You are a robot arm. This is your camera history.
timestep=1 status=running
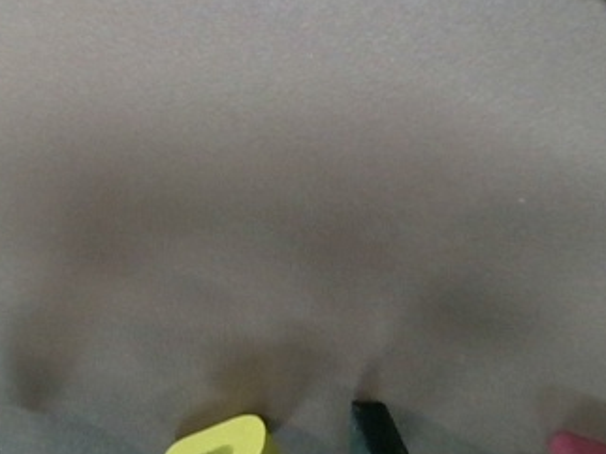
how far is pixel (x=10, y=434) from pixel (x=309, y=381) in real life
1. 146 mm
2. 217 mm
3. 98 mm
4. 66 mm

4

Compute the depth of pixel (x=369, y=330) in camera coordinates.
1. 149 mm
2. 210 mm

1

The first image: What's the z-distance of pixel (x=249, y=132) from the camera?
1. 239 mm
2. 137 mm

2

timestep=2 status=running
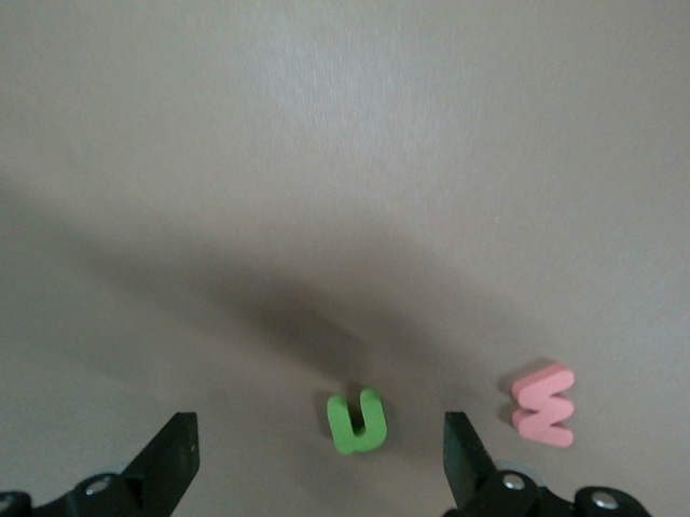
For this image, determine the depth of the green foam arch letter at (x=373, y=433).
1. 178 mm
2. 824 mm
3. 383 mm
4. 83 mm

1

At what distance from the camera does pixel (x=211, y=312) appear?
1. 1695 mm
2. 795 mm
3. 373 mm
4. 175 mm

4

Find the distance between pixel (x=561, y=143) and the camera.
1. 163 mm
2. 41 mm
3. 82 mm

1

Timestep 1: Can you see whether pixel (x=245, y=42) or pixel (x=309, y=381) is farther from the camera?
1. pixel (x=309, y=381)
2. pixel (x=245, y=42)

1

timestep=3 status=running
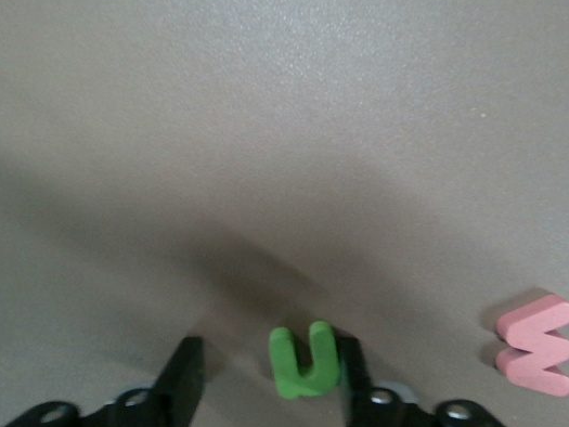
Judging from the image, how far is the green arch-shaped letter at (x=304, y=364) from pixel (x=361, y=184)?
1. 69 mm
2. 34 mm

1

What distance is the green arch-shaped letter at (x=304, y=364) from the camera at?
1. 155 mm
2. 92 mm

1

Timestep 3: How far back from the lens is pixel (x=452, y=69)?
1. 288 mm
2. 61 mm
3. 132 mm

3

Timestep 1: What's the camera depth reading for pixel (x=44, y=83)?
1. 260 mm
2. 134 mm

2

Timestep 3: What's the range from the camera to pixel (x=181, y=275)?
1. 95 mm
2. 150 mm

2

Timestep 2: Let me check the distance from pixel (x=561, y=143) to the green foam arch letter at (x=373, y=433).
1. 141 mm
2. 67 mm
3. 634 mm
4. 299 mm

1

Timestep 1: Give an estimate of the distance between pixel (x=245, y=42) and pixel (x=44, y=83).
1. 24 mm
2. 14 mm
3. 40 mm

3

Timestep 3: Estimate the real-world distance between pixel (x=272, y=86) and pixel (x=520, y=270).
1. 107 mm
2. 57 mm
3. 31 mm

1

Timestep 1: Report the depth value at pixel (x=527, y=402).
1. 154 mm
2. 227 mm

1

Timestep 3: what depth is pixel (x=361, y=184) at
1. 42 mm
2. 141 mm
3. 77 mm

2

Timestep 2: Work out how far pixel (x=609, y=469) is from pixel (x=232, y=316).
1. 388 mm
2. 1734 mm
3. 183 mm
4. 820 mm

3

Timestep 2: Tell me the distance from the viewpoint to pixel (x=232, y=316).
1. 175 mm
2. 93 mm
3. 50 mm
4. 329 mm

1

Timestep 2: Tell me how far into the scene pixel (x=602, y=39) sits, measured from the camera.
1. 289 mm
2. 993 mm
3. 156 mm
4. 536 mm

3

